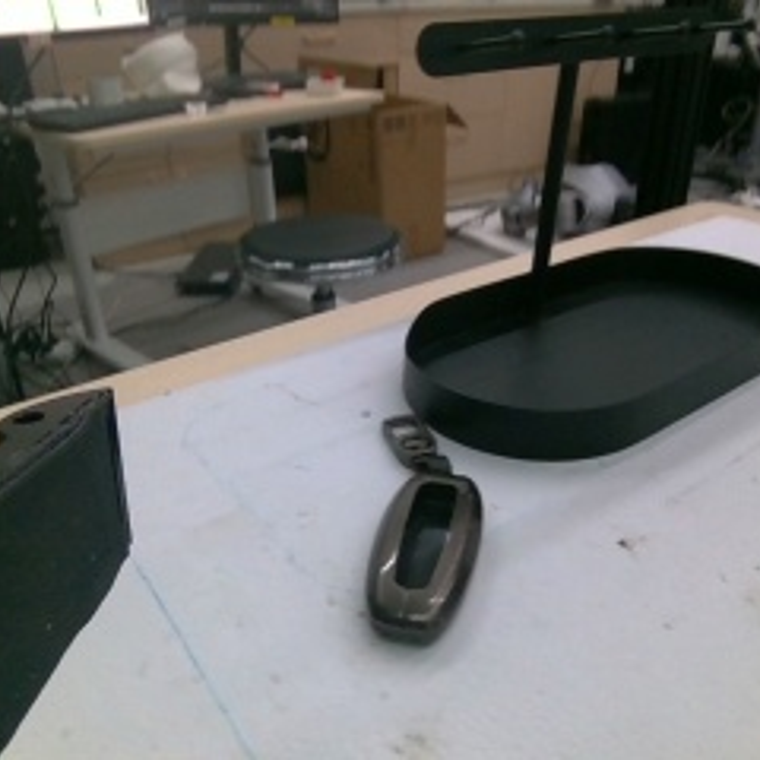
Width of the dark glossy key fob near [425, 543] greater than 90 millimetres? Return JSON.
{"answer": false}
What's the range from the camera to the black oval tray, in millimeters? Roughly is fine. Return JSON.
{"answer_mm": 437}
